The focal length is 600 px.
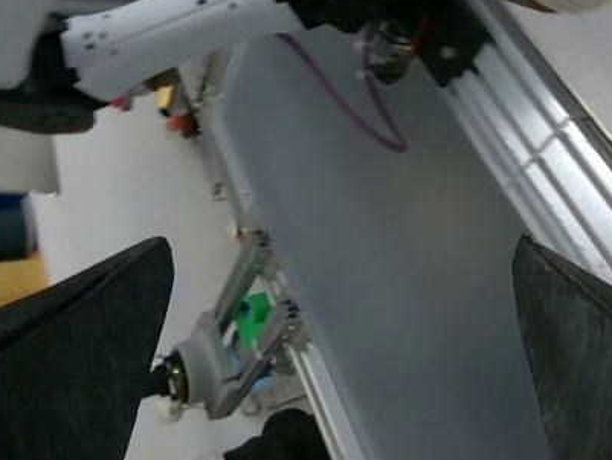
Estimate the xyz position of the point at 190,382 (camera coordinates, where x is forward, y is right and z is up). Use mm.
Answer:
(1068, -195, -258)

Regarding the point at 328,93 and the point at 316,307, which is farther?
the point at 316,307

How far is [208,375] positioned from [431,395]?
1.773 ft

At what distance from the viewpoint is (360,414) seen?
2.494 feet

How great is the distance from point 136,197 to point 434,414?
7.312 ft

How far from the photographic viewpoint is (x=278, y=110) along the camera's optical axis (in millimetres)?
838

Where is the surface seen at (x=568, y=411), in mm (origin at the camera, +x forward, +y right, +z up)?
(107, 48, -33)

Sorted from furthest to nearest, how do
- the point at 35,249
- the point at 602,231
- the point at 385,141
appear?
the point at 35,249
the point at 385,141
the point at 602,231

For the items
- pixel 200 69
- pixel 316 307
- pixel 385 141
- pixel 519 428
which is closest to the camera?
pixel 519 428

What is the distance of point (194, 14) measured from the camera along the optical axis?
1.522 ft

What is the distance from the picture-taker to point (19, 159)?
922 millimetres

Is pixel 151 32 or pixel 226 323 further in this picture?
pixel 226 323

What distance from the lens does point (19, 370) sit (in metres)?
0.09

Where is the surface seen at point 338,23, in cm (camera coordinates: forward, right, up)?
(49.2, 2.7, 17.4)

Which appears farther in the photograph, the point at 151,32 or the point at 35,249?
the point at 35,249

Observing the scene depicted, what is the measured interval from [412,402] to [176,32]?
44.5 cm

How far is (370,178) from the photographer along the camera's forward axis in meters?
0.66

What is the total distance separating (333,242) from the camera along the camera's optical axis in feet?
2.48

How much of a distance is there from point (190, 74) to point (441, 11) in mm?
709

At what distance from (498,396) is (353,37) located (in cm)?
39.8

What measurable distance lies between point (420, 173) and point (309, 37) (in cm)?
26.1

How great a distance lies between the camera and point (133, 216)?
2.63 metres

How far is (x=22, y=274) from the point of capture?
8.009 feet
